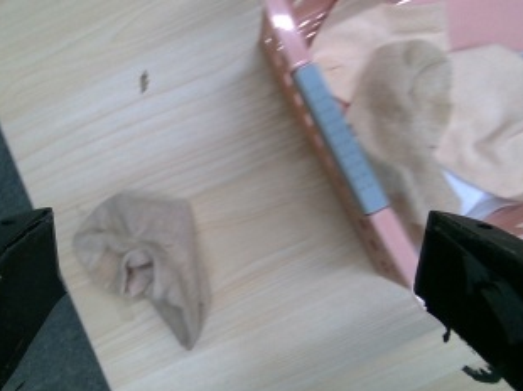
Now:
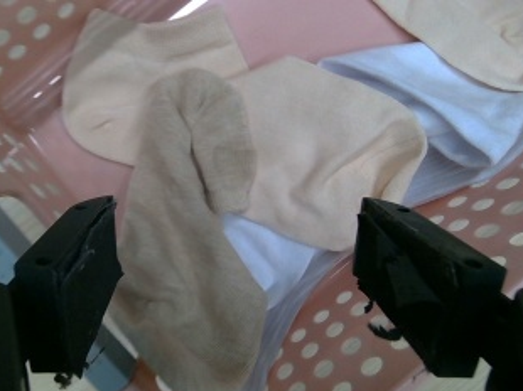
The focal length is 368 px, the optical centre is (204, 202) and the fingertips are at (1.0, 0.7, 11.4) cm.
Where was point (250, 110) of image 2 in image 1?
[456, 76]
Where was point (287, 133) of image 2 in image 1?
[482, 98]
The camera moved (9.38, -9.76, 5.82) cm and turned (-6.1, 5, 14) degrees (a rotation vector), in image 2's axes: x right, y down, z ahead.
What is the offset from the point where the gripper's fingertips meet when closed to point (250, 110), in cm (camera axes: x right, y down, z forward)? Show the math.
In image 1: (456, 76)
Lens distortion: small
Corrected for the turn = (456, 76) rotated by (6.1, -5, -14) degrees = (381, -16)
Disparity in x = 381 − 250 = 131 px
Pixels from centre = 381 − 204 = 177 px
Depth = (focal length × move right − pixels from centre × move ahead) ÷ disparity = (368 × 9.38 − 177 × 5.82) ÷ 131 = (3451.84 − 1030.14) ÷ 131 = 2421.7 ÷ 131 = 18.5 cm
Right of the camera = (x − centre x) × depth ÷ focal length = (250 − 204) × 18.5 ÷ 368 = 2.3 cm
Down from the camera = (y − centre y) × depth ÷ focal length = (110 − 202) × 18.5 ÷ 368 = -4.6 cm
Offset = (right, down, depth) − fingertips = (2.3, -4.6, 18.5) − (1.0, 0.7, 11.4) = (1.3, -5.3, 7.1) cm
Between the fingers? no
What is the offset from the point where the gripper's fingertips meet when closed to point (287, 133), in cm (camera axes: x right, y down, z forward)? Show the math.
In image 1: (482, 98)
Lens distortion: small
Corrected for the turn = (482, 98) rotated by (6.1, -5, -14) degrees = (409, 1)
Disparity in y = 1 − 133 = -132 px
Pixels from centre = 1 − 202 = -201 px
Depth = (focal length × move down − pixels from centre × move ahead) ÷ disparity = (368 × (-9.76) − (-201) × 5.82) ÷ (-132) = (-3591.68 − (-1169.82)) ÷ (-132) = -2421.86 ÷ (-132) = 18.3 cm
Right of the camera = (x − centre x) × depth ÷ focal length = (287 − 204) × 18.3 ÷ 368 = 4.1 cm
Down from the camera = (y − centre y) × depth ÷ focal length = (133 − 202) × 18.3 ÷ 368 = -3.4 cm
Offset = (right, down, depth) − fingertips = (4.1, -3.4, 18.3) − (1.0, 0.7, 11.4) = (3.1, -4.1, 6.9) cm
Between the fingers? no
